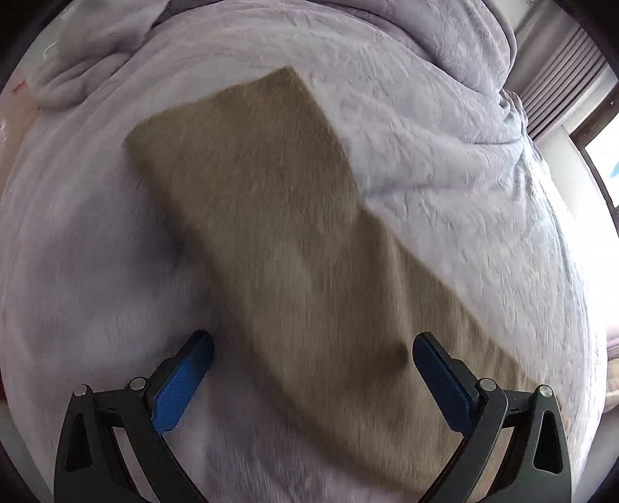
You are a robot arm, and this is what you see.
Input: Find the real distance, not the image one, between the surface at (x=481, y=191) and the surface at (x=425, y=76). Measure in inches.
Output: 6.3 in.
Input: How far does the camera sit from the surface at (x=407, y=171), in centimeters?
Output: 17.0 cm.
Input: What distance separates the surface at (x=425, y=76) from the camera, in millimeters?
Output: 200 mm.
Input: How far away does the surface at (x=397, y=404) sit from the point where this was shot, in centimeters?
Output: 9.8 cm.
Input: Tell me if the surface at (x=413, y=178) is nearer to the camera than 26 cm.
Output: Yes.
